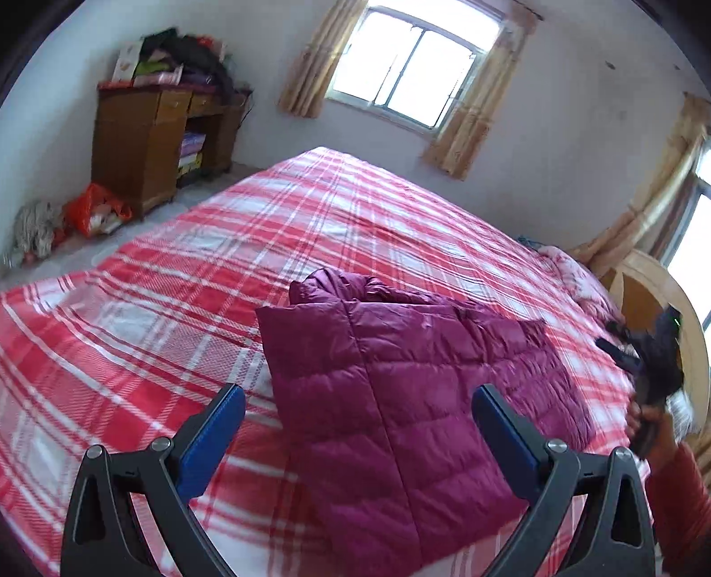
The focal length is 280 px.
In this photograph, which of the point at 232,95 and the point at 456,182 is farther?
the point at 456,182

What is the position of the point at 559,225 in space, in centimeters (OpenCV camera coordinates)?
(188.2, -62.0, 200.2)

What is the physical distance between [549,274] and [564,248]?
106.7 cm

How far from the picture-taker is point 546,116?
158.1 cm

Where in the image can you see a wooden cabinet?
[144, 146]

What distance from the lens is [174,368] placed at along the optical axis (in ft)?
0.601

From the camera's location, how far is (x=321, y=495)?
5.12 inches

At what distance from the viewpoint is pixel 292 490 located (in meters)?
0.153

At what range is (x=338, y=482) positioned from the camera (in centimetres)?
13.6

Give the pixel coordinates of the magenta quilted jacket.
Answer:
[400,401]

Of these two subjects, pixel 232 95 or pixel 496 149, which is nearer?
pixel 232 95

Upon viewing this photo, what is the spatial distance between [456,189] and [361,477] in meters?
2.340

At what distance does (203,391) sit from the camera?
18.3cm

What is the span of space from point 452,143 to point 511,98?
741mm

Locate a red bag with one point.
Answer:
(97, 213)

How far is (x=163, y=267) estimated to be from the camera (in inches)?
10.14

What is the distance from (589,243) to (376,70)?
2034 mm

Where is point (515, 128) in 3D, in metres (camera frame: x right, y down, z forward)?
(1.312, -1.359, 1.720)

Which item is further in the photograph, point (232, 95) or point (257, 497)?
point (232, 95)

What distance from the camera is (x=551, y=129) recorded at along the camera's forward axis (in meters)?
1.641

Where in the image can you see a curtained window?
[409, 74]

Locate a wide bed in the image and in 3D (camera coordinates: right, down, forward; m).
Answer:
(144, 320), at (-0.195, 0.026, 0.200)
